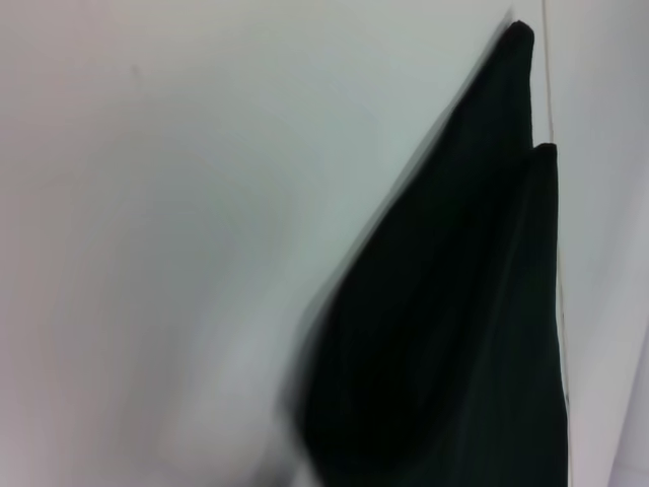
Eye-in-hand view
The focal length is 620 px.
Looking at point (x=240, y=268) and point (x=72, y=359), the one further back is point (x=240, y=268).
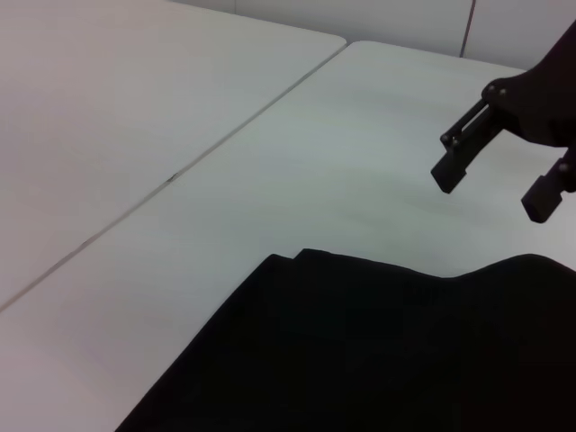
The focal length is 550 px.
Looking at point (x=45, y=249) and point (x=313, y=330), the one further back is point (x=45, y=249).
